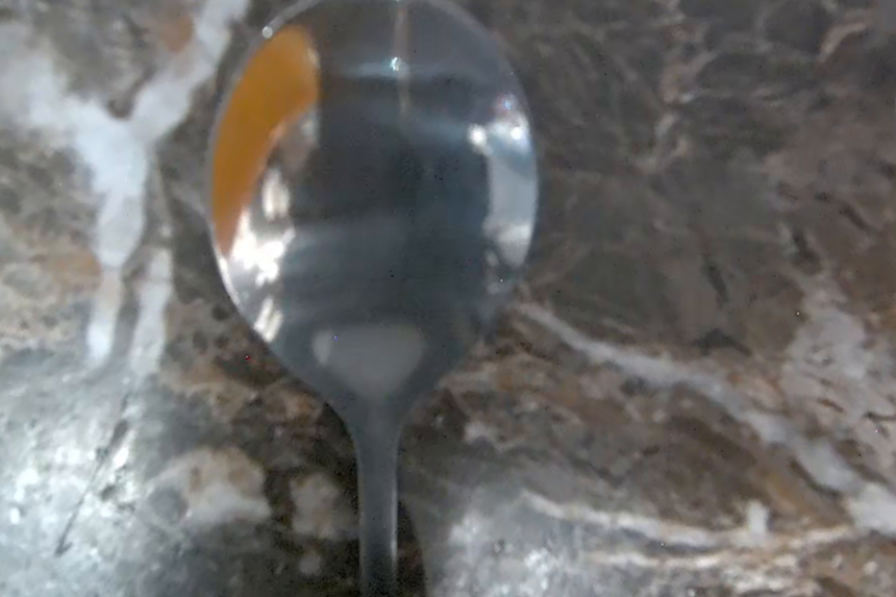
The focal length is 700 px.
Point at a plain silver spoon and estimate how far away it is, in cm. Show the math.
Position in the image: (329, 287)
Edge pixels: (213, 232), (479, 336)
Apparent size = √((479 − 213)² + (336 − 232)²) = 286 px
Physical size ≈ 3.2 cm
Depth = focal length × physical size / apparent size = 700 × 3.2 / 286 = 7.8 cm
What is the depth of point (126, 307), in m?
0.085
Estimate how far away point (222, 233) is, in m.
0.078
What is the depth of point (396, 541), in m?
0.094
